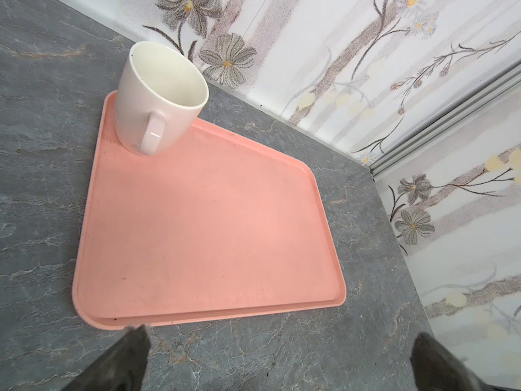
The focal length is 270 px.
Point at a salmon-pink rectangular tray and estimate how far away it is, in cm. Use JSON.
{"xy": [205, 236], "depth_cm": 32.9}
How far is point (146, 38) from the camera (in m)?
0.450
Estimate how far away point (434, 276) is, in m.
0.723
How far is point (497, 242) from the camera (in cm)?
63.8
